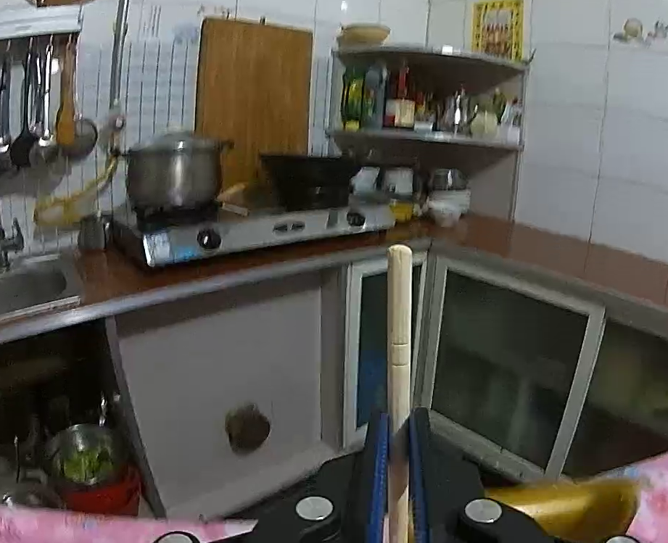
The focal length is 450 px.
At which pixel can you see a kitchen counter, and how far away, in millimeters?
[224, 280], 900 millimeters

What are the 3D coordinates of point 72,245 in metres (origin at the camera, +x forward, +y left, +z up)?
(1.175, 0.782, 0.094)

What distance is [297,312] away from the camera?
3.745ft

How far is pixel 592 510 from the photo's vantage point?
13.7 centimetres

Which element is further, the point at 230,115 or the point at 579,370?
the point at 230,115

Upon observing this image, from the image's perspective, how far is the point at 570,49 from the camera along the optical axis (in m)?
1.35

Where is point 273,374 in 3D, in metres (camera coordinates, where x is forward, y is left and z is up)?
(1.135, 0.161, -0.262)

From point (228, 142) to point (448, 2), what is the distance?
1341mm

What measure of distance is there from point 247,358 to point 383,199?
69.5cm

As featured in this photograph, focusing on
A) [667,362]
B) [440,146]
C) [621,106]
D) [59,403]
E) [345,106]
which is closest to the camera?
[667,362]

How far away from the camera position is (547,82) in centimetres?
145.6

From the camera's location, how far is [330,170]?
48.99 inches

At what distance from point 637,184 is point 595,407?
80.7 cm

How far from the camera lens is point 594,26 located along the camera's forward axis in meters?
1.25

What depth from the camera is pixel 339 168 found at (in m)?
1.26

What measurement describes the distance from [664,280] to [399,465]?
4.095ft

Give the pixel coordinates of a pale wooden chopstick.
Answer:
(400,359)

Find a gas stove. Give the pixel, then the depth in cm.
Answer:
(253, 225), 101.0 cm

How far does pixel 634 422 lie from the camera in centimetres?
90.3

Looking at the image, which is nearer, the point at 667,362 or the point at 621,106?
the point at 667,362
